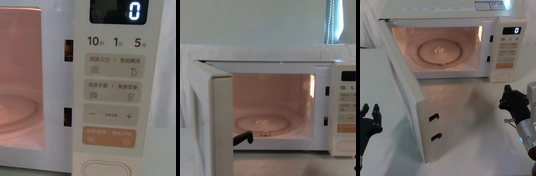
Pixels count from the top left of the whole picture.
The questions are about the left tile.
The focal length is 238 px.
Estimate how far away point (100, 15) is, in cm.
22.1
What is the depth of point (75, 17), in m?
0.23
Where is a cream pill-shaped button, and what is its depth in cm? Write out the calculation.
Position in the image: (107, 170)
Edges: (81, 169), (129, 173)
Size in pixels = √((129 - 81)² + (173 - 169)²) = 48 px
Real size ≈ 5.8 cm
Distance = focal length × real size / size in pixels = 238 × 5.8 / 48 = 28.8 cm
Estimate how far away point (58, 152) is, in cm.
29.6
